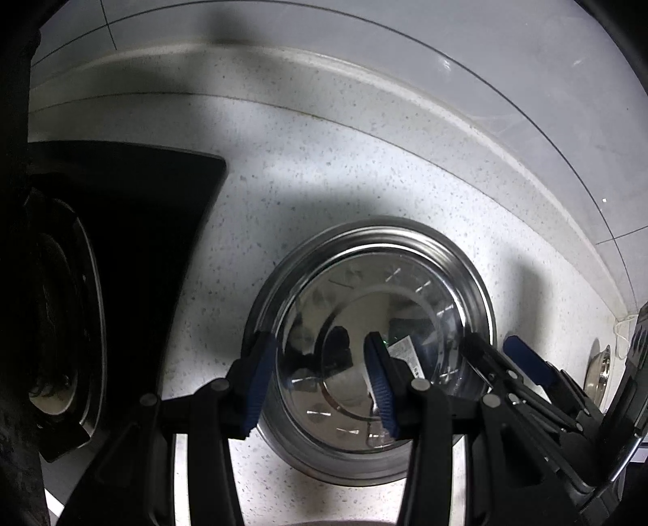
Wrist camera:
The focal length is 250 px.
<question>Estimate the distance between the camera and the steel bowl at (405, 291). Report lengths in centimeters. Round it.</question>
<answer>Close to 15 centimeters.</answer>
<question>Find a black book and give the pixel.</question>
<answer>I can't answer that: there isn't a black book in the photo.</answer>
